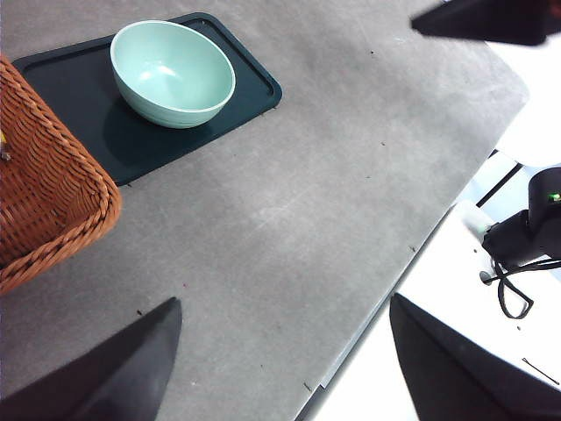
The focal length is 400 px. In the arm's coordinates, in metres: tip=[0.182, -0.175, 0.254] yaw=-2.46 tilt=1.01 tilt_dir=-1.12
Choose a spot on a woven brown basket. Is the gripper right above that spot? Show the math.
Woven brown basket: pixel (59, 197)
Spot straight below the gripper: (183, 417)
Error right in the picture ≈ -0.127 m
Error up in the picture ≈ 0.150 m
Picture right, in the arm's axes = (cos(yaw), sin(yaw)) = (cos(-2.46), sin(-2.46)) = (-0.777, -0.630)
Picture up, in the arm's axes = (-sin(yaw), cos(yaw)) = (0.630, -0.777)
Move = error right * picture right + error up * picture up = -0.127 * (-0.777, -0.630) + 0.150 * (0.630, -0.777) = (0.193, -0.037) m
Target = tip + move = (0.182, -0.175) + (0.193, -0.037) = (0.375, -0.212) m
Length of the move = sqrt(0.193^2 + (-0.037)^2) = 0.197 m
Lined up (within 0.02 m)? 0.197 >= 0.02, so no
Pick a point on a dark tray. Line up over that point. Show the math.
Dark tray: pixel (71, 76)
Spot straight below the gripper: (183, 417)
Error right in the picture ≈ -0.160 m
Error up in the picture ≈ 0.303 m
Picture right, in the arm's axes = (cos(yaw), sin(yaw)) = (cos(-2.46), sin(-2.46)) = (-0.777, -0.630)
Picture up, in the arm's axes = (-sin(yaw), cos(yaw)) = (0.630, -0.777)
Move = error right * picture right + error up * picture up = -0.160 * (-0.777, -0.630) + 0.303 * (0.630, -0.777) = (0.315, -0.135) m
Target = tip + move = (0.182, -0.175) + (0.315, -0.135) = (0.497, -0.310) m
Length of the move = sqrt(0.315^2 + (-0.135)^2) = 0.343 m
Lined up to begin with (within 0.02 m)? 0.343 >= 0.02, so no
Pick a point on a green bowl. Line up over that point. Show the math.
Green bowl: pixel (173, 74)
Spot straight below the gripper: (183, 417)
Error right in the picture ≈ -0.064 m
Error up in the picture ≈ 0.346 m
Picture right, in the arm's axes = (cos(yaw), sin(yaw)) = (cos(-2.46), sin(-2.46)) = (-0.777, -0.630)
Picture up, in the arm's axes = (-sin(yaw), cos(yaw)) = (0.630, -0.777)
Move = error right * picture right + error up * picture up = -0.064 * (-0.777, -0.630) + 0.346 * (0.630, -0.777) = (0.268, -0.229) m
Target = tip + move = (0.182, -0.175) + (0.268, -0.229) = (0.450, -0.404) m
Length of the move = sqrt(0.268^2 + (-0.229)^2) = 0.353 m
Lined up to begin with (within 0.02 m)? 0.353 >= 0.02, so no
